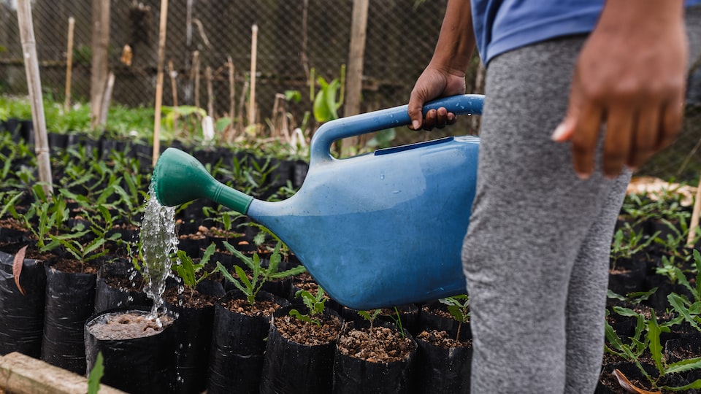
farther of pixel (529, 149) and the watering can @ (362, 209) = watering can @ (362, 209)
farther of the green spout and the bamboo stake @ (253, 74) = bamboo stake
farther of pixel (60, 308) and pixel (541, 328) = pixel (60, 308)
